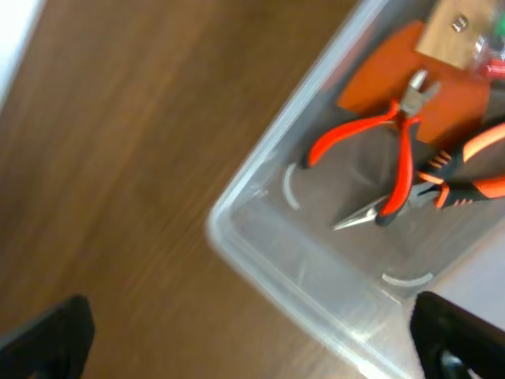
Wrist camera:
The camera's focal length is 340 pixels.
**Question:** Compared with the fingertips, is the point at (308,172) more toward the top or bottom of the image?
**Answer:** The point at (308,172) is closer to the top edge than the fingertips.

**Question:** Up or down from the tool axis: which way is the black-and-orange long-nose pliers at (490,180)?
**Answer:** To aim directly at the black-and-orange long-nose pliers at (490,180), the end effector must shift, in its own frame, down.

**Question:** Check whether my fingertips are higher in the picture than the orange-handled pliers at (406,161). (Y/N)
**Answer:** N.

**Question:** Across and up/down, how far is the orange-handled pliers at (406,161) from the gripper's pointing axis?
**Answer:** Aligning the claw with the orange-handled pliers at (406,161) in the end effector's frame takes 4.5 inches to the right and 0.8 inches down.

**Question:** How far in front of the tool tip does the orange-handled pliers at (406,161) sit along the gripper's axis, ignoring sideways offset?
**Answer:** Moving straight along its axis, the tool tip reaches the level of the orange-handled pliers at (406,161) after 6.6 inches.

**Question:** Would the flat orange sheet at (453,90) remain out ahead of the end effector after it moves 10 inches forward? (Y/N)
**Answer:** N

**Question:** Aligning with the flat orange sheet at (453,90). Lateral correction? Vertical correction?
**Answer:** Before approaching the flat orange sheet at (453,90), the arm must first move 5.6 inches to the right and 1.2 inches up.

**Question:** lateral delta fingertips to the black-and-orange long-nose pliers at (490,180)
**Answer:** In the left-right direction, the black-and-orange long-nose pliers at (490,180) are displaced from the claw by 6.7 inches to the right.

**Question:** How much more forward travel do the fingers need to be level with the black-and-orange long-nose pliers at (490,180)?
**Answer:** Only counting the approach direction, the black-and-orange long-nose pliers at (490,180) are forward of the fingertip plane by 5.9 inches.

